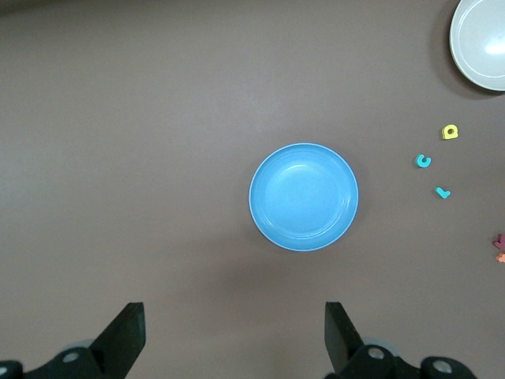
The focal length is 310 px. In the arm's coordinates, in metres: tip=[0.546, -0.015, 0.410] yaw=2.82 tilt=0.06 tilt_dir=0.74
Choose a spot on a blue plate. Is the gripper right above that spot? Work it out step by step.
Blue plate: at (304, 185)
Going straight down, the gripper lands at: (255, 196)
Error right in the picture ≈ 0.089 m
Error up in the picture ≈ 0.017 m
Picture right, in the arm's axes = (cos(yaw), sin(yaw)) = (cos(2.82), sin(2.82)) = (-0.949, 0.316)
Picture up, in the arm's axes = (-sin(yaw), cos(yaw)) = (-0.316, -0.949)
Move = error right × picture right + error up × picture up = 0.089 × (-0.949, 0.316) + 0.017 × (-0.316, -0.949) = (-0.090, 0.012) m
Target = tip + move = (0.546, -0.015) + (-0.090, 0.012) = (0.456, -0.003) m
Distance to move = √((-0.090)² + 0.012²) = 0.091 m
Lined up (within 0.02 m)? 0.091 ≥ 0.02, so no
